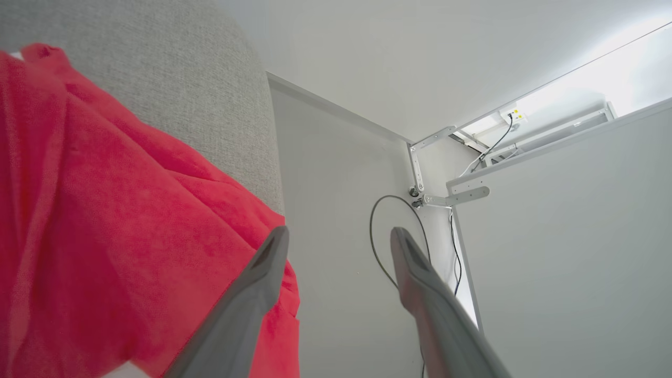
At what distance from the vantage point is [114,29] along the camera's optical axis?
0.188 meters

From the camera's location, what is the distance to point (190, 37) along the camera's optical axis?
23.9cm

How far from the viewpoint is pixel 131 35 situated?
197 mm

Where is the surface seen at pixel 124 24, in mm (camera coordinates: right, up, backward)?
(-165, 129, -195)

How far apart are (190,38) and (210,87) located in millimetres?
50

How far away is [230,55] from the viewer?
276 mm

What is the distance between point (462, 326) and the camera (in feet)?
0.218

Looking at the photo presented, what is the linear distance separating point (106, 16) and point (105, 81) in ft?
0.202

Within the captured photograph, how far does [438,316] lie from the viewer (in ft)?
0.234

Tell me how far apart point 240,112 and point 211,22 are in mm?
106

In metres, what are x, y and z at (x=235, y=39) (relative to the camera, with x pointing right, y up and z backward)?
(-0.113, 0.169, -0.291)

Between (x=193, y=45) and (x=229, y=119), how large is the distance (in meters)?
0.076

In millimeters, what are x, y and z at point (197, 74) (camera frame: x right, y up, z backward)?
(-124, 103, -232)

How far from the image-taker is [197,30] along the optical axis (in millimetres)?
249

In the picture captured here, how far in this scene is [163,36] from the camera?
0.712 ft

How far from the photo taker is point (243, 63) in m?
0.292
